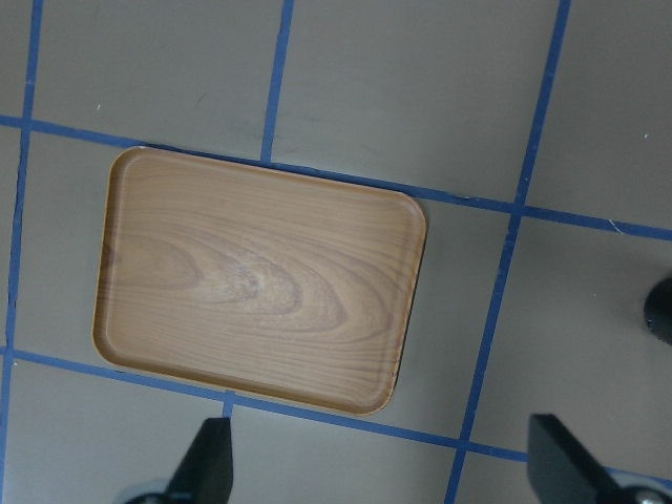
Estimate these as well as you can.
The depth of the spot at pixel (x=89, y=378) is 512 mm.
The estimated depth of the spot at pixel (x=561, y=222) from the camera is 453 mm.
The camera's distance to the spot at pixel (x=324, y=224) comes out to 469 mm.
